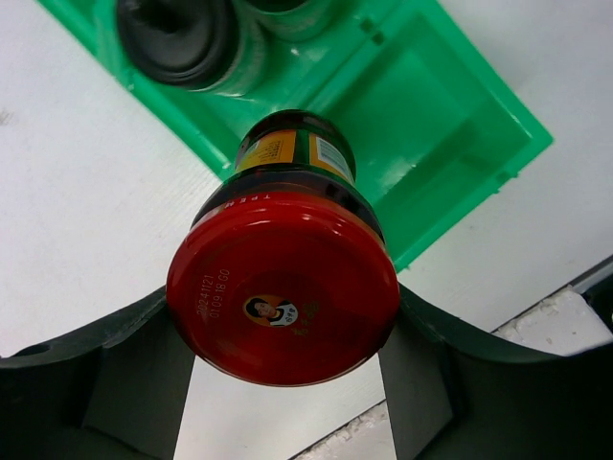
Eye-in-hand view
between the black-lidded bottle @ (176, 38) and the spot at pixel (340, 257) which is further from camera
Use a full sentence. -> As for the black-lidded bottle @ (176, 38) and the spot at pixel (340, 257), the farther away is the black-lidded bottle @ (176, 38).
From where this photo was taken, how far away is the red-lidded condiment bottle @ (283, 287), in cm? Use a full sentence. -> The red-lidded condiment bottle @ (283, 287) is at a depth of 10.0 centimetres.
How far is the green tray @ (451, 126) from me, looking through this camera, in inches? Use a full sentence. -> The depth of the green tray @ (451, 126) is 11.4 inches.
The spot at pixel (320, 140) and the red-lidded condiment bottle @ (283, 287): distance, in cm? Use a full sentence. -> The estimated distance from the red-lidded condiment bottle @ (283, 287) to the spot at pixel (320, 140) is 8.8 centimetres.
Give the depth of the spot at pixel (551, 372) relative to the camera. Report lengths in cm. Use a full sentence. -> The camera sees the spot at pixel (551, 372) at a depth of 4.3 centimetres.
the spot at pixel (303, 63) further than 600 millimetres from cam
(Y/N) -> N
